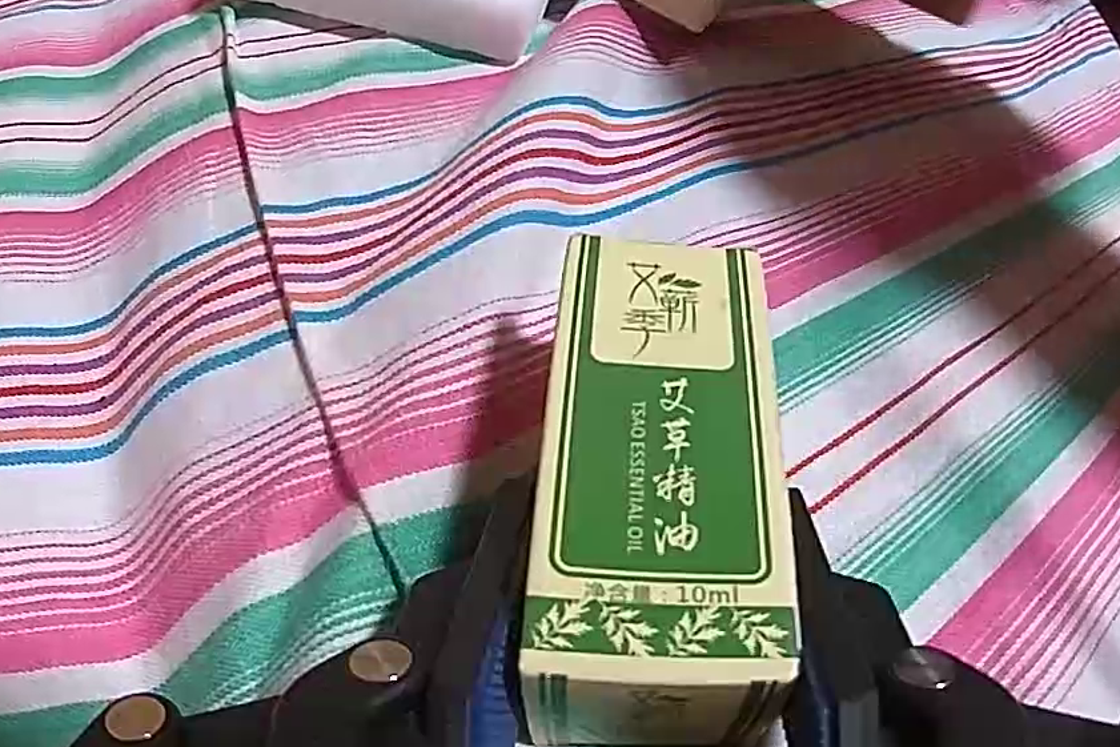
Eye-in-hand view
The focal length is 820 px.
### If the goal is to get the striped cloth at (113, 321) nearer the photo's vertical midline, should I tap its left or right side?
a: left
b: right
a

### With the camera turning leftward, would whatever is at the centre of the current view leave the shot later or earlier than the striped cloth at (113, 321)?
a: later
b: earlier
b

